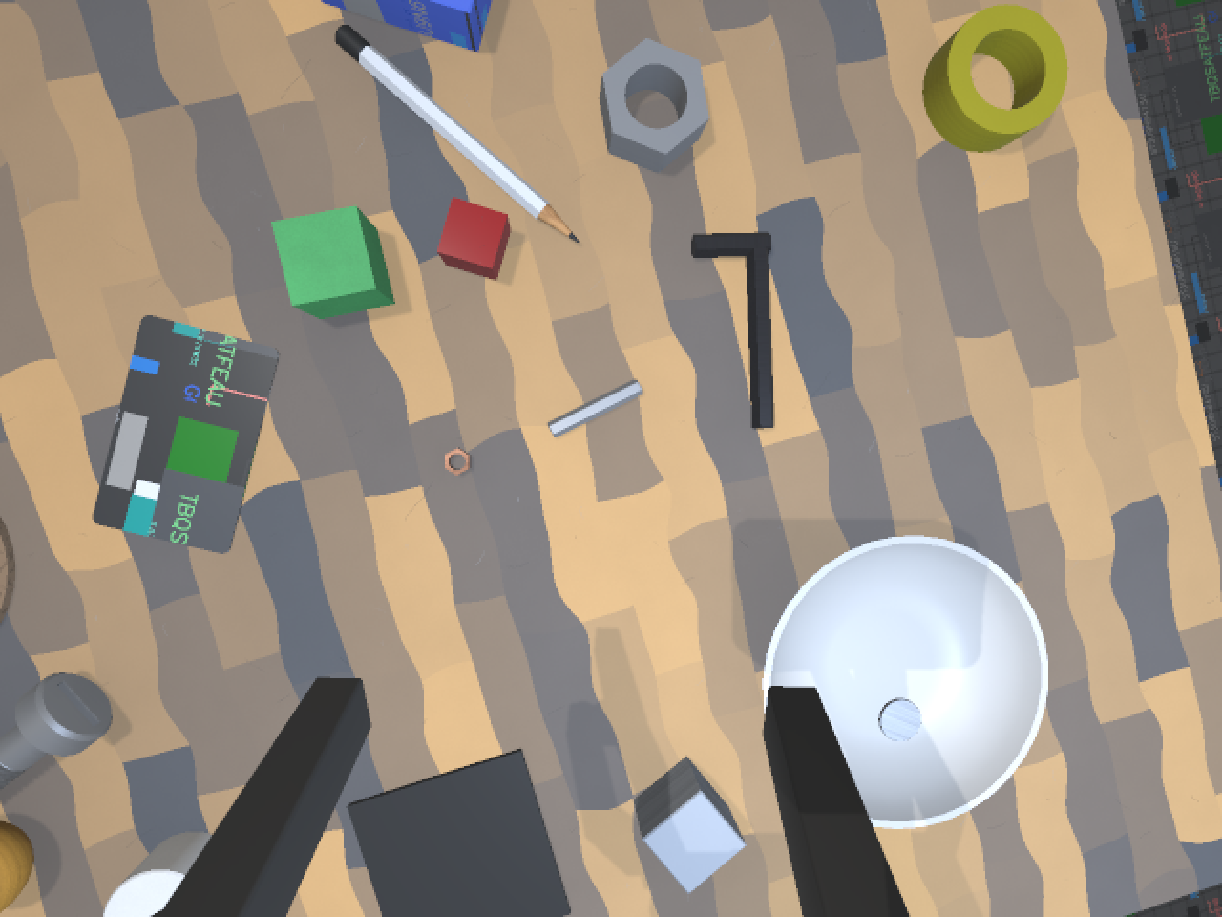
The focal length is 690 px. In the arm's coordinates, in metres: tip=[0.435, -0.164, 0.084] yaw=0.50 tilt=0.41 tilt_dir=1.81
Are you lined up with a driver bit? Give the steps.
Driver bit: pixel (594, 407)
Spot straight below the gripper: (558, 535)
Gap right in the picture: about 0.014 m
Gap up in the picture: about 0.054 m
Picture right, in the arm's axes = (cos(yaw), sin(yaw)) = (cos(0.50), sin(0.50)) = (0.878, 0.479)
Picture up, in the arm's axes = (-sin(yaw), cos(yaw)) = (-0.479, 0.878)
Move = gap right * picture right + gap up * picture up = 0.014 * (0.878, 0.479) + 0.054 * (-0.479, 0.878) = (-0.014, 0.054) m
New position = tip + move = (0.435, -0.164) + (-0.014, 0.054) = (0.421, -0.110) m
Distance to move = sqrt((-0.014)^2 + 0.054^2) = 0.056 m
Lined up (within 0.02 m)? 0.056 >= 0.02, so no
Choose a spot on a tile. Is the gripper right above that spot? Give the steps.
Tile: pixel (461, 845)
Spot straight below the gripper: (558, 535)
Gap right in the picture: about -0.040 m
Gap up in the picture: about -0.131 m
Picture right, in the arm's axes = (cos(yaw), sin(yaw)) = (cos(0.50), sin(0.50)) = (0.878, 0.479)
Picture up, in the arm's axes = (-sin(yaw), cos(yaw)) = (-0.479, 0.878)
Move = gap right * picture right + gap up * picture up = -0.040 * (0.878, 0.479) + (-0.131) * (-0.479, 0.878) = (0.028, -0.134) m
New position = tip + move = (0.435, -0.164) + (0.028, -0.134) = (0.463, -0.298) m
Distance to move = sqrt(0.028^2 + (-0.134)^2) = 0.137 m
Lined up (within 0.02 m)? 0.137 >= 0.02, so no
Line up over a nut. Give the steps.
Nut: pixel (449, 467)
Spot straight below the gripper: (558, 535)
Gap right in the picture: about -0.045 m
Gap up in the picture: about 0.028 m
Picture right, in the arm's axes = (cos(yaw), sin(yaw)) = (cos(0.50), sin(0.50)) = (0.878, 0.479)
Picture up, in the arm's axes = (-sin(yaw), cos(yaw)) = (-0.479, 0.878)
Move = gap right * picture right + gap up * picture up = -0.045 * (0.878, 0.479) + 0.028 * (-0.479, 0.878) = (-0.053, 0.003) m
New position = tip + move = (0.435, -0.164) + (-0.053, 0.003) = (0.382, -0.161) m
Distance to move = sqrt((-0.053)^2 + 0.003^2) = 0.053 m
Lined up to begin with (within 0.02 m)? 0.053 >= 0.02, so no
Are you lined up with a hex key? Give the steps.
Hex key: pixel (757, 310)
Spot straight below the gripper: (558, 535)
Gap right in the picture: about 0.081 m
Gap up in the picture: about 0.095 m
Picture right, in the arm's axes = (cos(yaw), sin(yaw)) = (cos(0.50), sin(0.50)) = (0.878, 0.479)
Picture up, in the arm's axes = (-sin(yaw), cos(yaw)) = (-0.479, 0.878)
Move = gap right * picture right + gap up * picture up = 0.081 * (0.878, 0.479) + 0.095 * (-0.479, 0.878) = (0.026, 0.122) m
New position = tip + move = (0.435, -0.164) + (0.026, 0.122) = (0.461, -0.042) m
Distance to move = sqrt(0.026^2 + 0.122^2) = 0.125 m
Lined up (within 0.02 m)? 0.125 >= 0.02, so no
